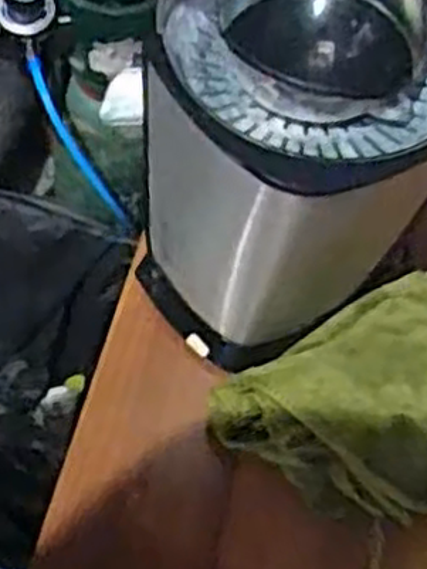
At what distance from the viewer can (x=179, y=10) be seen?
492mm

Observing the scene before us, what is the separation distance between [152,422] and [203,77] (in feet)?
0.69

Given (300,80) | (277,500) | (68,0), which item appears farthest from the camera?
(68,0)

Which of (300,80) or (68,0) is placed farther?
(68,0)

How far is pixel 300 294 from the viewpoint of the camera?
1.820 feet

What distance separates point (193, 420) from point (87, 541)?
0.10 m

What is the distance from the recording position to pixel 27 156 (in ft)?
4.42

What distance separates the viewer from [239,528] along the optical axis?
567 millimetres

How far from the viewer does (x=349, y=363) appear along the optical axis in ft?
1.92

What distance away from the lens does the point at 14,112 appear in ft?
3.65

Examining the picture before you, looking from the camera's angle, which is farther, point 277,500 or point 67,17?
point 67,17

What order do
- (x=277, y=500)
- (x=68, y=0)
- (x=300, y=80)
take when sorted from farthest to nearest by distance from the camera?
1. (x=68, y=0)
2. (x=277, y=500)
3. (x=300, y=80)

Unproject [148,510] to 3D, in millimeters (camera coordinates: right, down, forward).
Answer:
(-37, 126, 555)

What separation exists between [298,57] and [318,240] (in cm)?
8.8

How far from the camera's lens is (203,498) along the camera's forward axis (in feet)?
1.87

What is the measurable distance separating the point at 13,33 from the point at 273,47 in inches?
20.58

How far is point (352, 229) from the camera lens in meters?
0.49

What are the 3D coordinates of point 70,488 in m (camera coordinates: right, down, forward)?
(-0.082, 0.116, 0.561)

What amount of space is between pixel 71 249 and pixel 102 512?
1.878 feet

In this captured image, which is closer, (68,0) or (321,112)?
(321,112)

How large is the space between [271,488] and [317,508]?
0.03 m

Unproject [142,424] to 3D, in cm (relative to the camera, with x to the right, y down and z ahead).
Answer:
(-4.2, 8.3, 58.4)

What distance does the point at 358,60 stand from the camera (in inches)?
18.15
